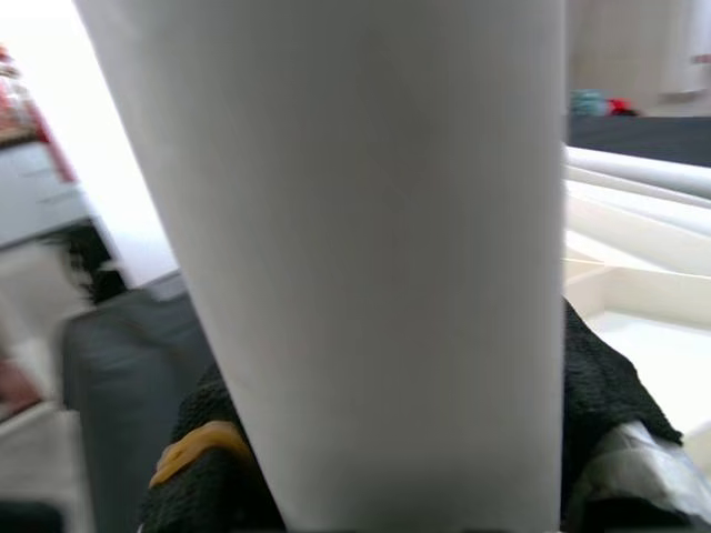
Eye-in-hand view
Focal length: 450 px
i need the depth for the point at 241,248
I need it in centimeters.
5.5 centimeters
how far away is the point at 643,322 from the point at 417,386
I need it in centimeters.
27.3 centimeters
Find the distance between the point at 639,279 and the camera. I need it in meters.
0.279 meters
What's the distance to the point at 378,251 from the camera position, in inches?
2.1 inches
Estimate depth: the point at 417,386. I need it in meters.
0.060 meters
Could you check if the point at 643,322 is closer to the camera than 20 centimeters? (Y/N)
N
